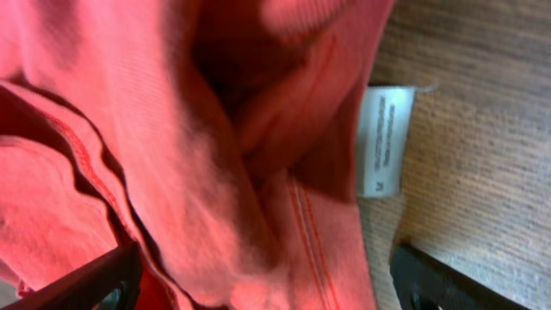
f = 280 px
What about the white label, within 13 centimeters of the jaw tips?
Yes.
